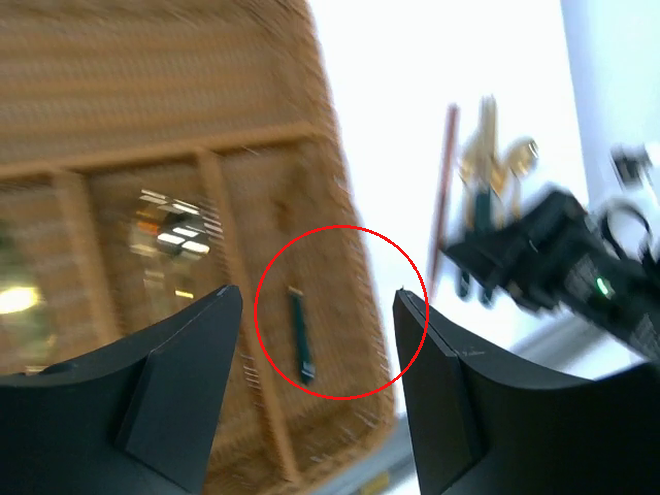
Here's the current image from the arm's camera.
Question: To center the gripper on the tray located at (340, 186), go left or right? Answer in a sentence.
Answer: The answer is right.

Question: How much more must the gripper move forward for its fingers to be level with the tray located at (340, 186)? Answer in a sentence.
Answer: I'd say 16.1 cm.

